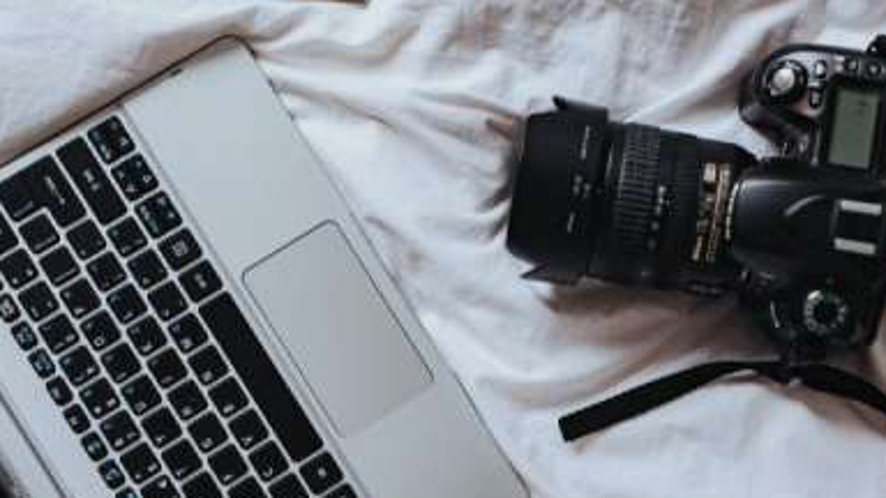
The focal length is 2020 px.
Determine the physical width of the camera lens.
Answer: 2.8 in
In this picture, how far from the camera is the laptop key @ <261, 376>?
Answer: 36.8 in
How far away from the viewer does the lens focus ring @ <637, 201> sit?
Answer: 35.8 in
